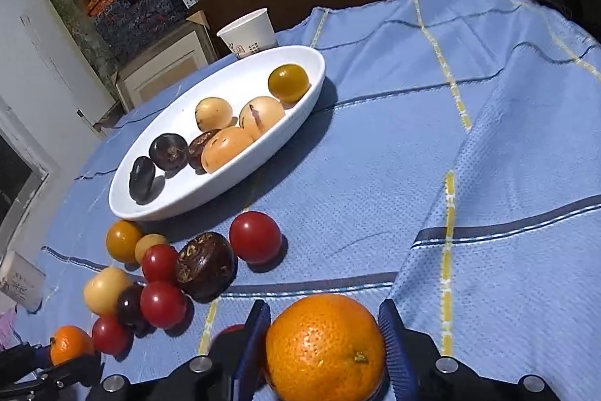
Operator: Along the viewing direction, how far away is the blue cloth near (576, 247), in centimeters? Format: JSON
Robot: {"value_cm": 10.8}
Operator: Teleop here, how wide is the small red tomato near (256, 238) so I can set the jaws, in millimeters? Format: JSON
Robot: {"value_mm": 29}
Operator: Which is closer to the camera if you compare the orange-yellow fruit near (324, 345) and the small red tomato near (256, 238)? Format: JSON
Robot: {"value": "orange-yellow fruit"}
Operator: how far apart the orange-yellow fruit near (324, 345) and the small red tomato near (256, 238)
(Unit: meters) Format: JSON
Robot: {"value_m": 0.081}
